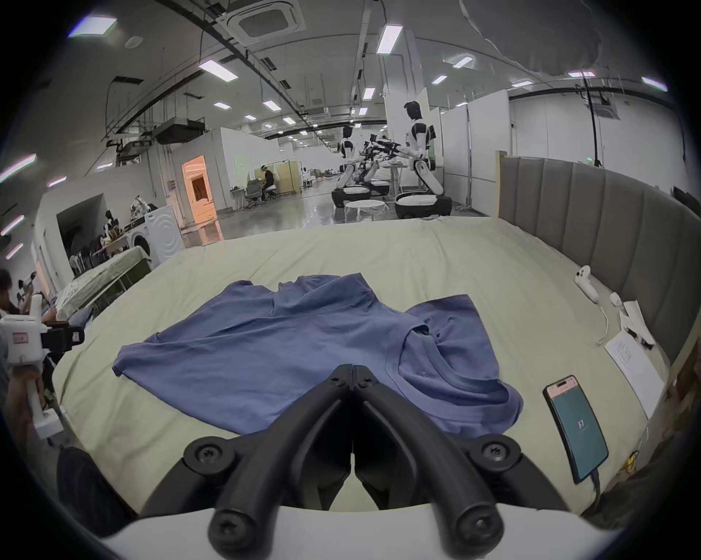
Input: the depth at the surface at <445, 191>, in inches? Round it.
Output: approximately 147 in
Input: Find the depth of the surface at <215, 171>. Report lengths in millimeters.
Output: approximately 5550 mm
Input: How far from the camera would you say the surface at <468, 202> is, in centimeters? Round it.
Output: approximately 293 cm
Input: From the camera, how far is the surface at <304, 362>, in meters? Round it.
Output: approximately 0.30 m
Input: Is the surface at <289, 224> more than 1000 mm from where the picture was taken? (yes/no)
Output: yes
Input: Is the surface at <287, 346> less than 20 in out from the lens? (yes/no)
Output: yes
